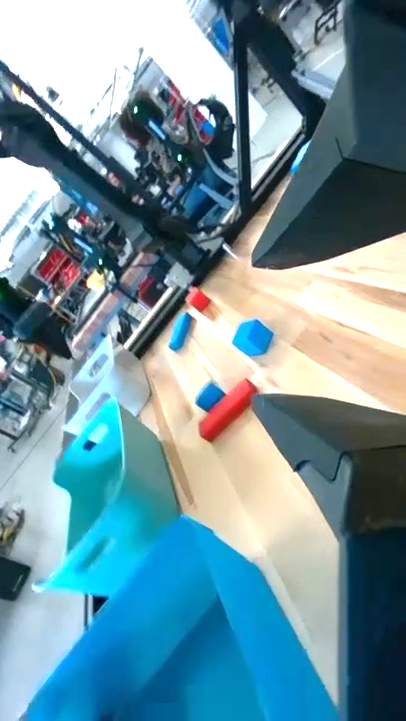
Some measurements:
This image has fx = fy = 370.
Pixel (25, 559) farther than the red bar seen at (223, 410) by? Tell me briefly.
102.6 inches more distance.

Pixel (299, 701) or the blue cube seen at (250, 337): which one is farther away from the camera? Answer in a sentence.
My answer is the blue cube seen at (250, 337).

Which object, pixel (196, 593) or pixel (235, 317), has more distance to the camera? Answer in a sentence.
Pixel (235, 317) is the more distant one.

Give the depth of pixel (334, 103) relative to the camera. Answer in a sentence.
It's 2.5 inches away.

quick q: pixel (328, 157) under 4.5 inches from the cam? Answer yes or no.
yes

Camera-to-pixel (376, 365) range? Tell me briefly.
Roughly 11.0 inches.

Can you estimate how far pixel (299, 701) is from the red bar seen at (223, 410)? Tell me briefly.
Straight line: 9.5 inches.

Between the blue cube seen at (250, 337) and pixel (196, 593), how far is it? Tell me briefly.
About 9.6 inches.

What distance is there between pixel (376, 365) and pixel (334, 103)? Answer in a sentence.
My estimate is 9.7 inches.

